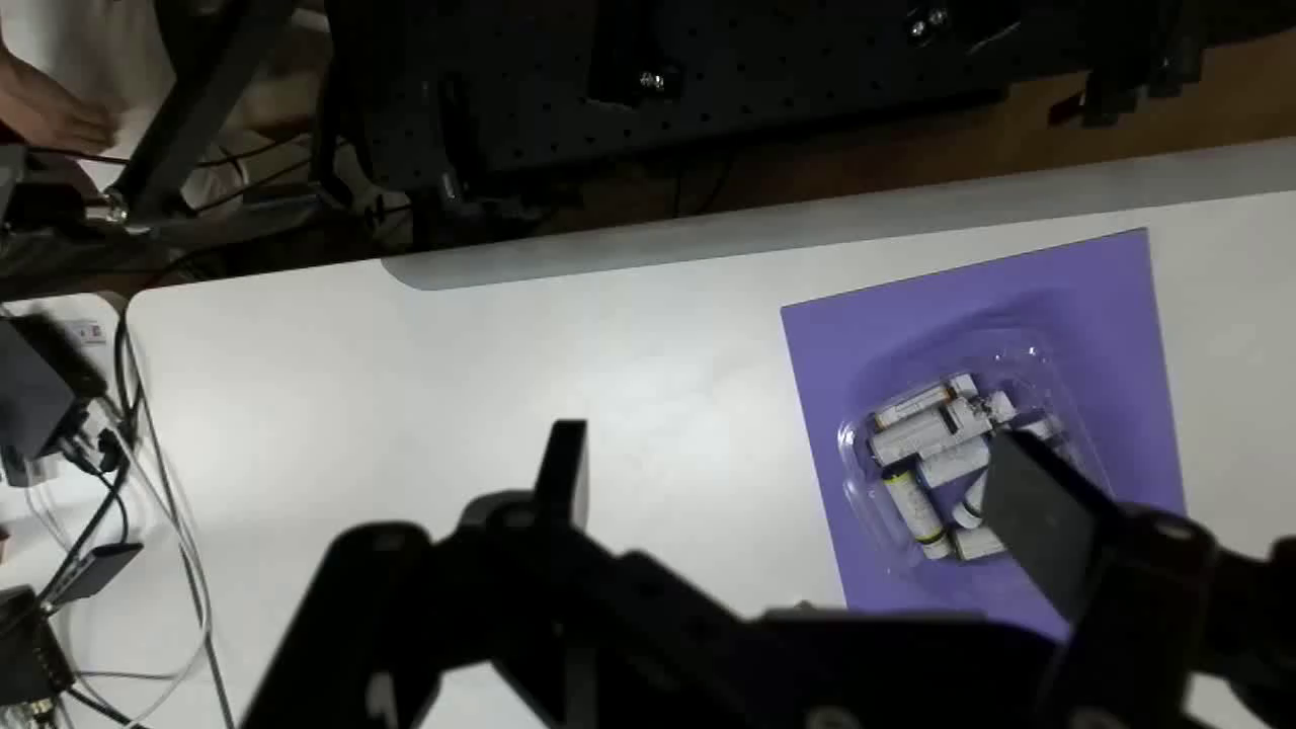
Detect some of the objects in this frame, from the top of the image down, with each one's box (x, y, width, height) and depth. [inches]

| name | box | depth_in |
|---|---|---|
| purple square mat | [782, 230, 402, 406] | 21.5 |
| clear plastic container | [838, 312, 272, 298] | 22.3 |
| white cylindrical tube | [874, 374, 103, 56] | 21.9 |
| white cylindrical tube | [884, 471, 69, 89] | 22.9 |

